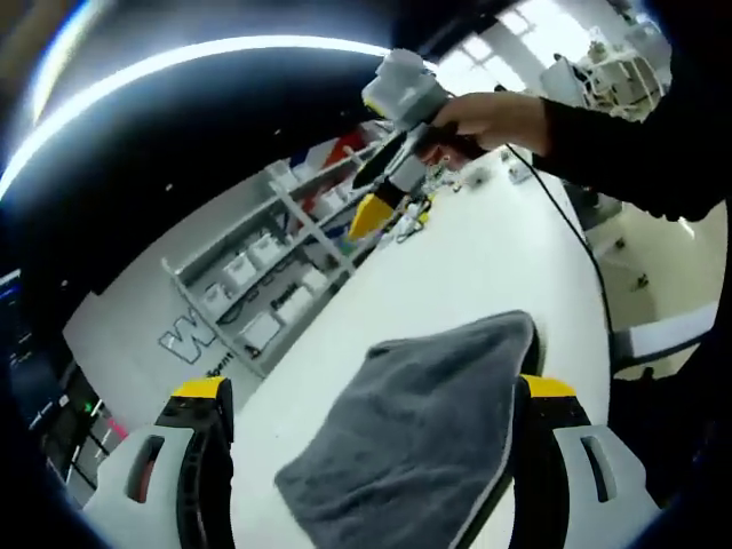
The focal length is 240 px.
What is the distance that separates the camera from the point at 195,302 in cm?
170.2

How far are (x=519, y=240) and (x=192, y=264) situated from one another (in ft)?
7.935

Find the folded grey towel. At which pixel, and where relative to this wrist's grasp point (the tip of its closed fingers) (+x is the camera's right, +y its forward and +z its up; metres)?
(418,440), offset (0.056, 0.096, -0.133)

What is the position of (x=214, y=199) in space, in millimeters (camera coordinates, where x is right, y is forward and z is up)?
(-2072, 2670, 994)

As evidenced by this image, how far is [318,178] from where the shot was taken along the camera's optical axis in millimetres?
3093

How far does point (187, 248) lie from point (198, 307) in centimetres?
107.6

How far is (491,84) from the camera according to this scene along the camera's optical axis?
3.542m

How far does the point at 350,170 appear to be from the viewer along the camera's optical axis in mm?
4010

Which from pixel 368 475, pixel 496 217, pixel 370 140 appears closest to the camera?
pixel 368 475

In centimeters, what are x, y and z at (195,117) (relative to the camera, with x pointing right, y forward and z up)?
(-165.7, 149.6, 148.7)

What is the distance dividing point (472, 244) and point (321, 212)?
2.783 meters

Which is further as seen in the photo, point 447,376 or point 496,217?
point 496,217

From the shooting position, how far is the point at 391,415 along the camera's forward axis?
28.4 centimetres

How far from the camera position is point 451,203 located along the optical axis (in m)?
1.081

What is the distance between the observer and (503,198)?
624 millimetres

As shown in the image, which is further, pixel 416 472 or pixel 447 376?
pixel 447 376

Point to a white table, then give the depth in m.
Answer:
(503, 257), 0.407 m

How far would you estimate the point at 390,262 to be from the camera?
1035 millimetres

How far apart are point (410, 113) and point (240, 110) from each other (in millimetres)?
2802
